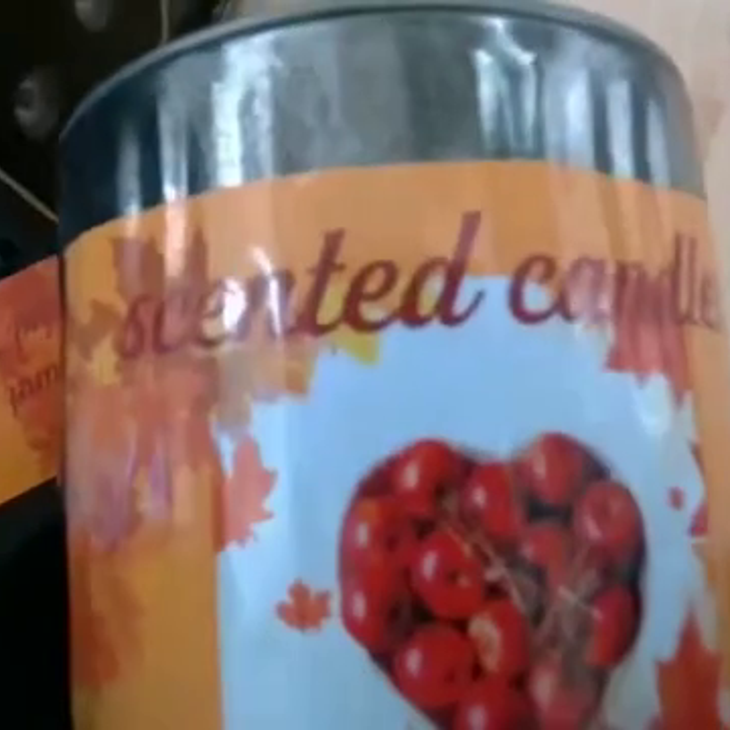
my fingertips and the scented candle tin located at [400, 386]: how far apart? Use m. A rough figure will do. It measures 0.05 metres.
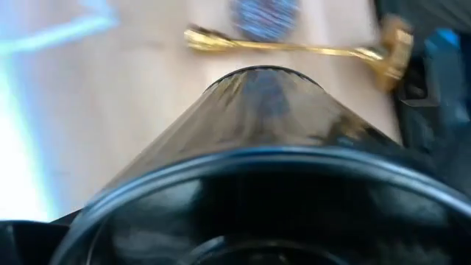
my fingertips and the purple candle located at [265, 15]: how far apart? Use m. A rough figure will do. It measures 0.22 metres.
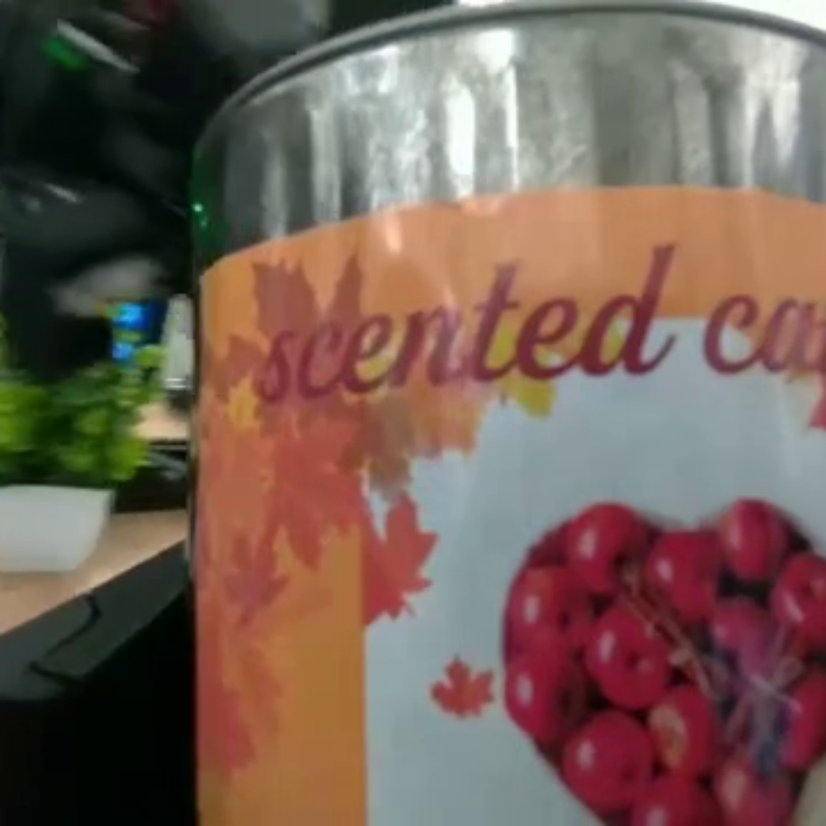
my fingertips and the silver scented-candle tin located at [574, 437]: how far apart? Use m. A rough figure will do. It measures 0.05 metres.
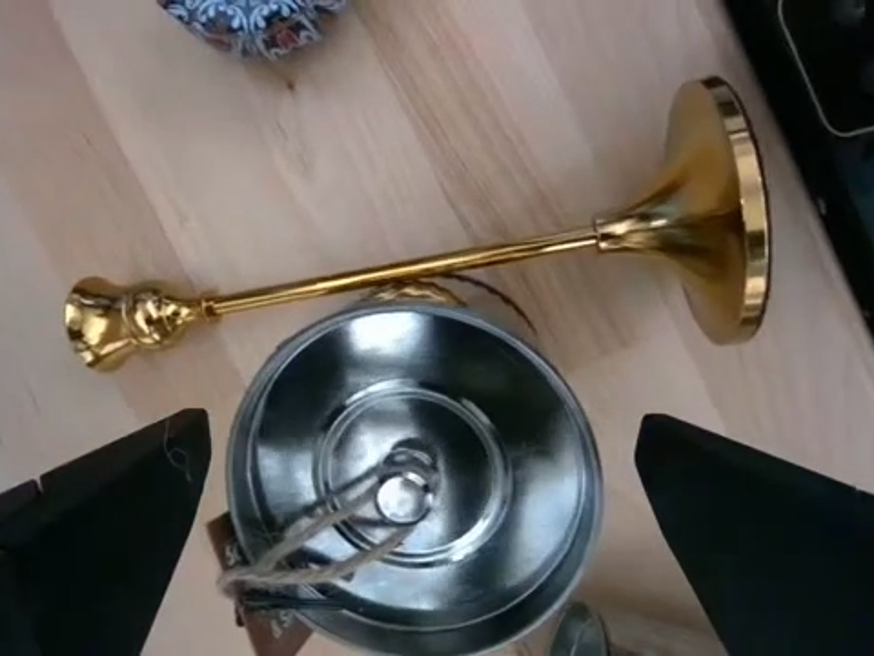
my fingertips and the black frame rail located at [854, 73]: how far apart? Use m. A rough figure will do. It measures 0.14 metres.
